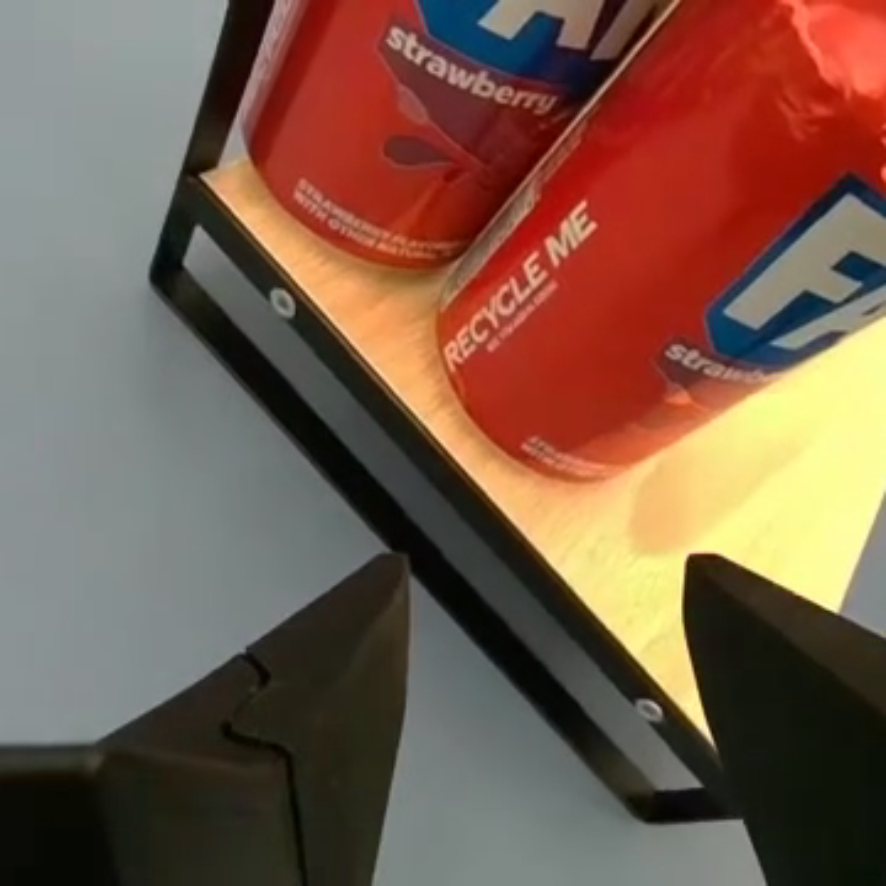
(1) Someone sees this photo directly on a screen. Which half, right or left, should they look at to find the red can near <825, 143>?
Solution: right
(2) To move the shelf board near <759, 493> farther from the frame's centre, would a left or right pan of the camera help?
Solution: left
